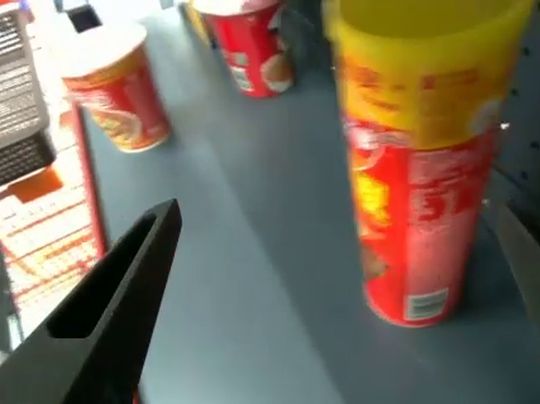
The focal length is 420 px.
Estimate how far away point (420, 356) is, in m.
0.29
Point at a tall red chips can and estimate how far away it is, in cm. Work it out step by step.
Location: (105, 61)
Edges: (78, 99), (152, 80)
Size in pixels = sqrt((152 - 78)**2 + (99 - 80)**2) = 76 px
True size ~ 7.1 cm
Distance from the camera = focal length * true size / size in pixels = 420 * 7.1 / 76 = 39.2 cm
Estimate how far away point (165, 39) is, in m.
0.61
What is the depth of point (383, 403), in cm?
27.1
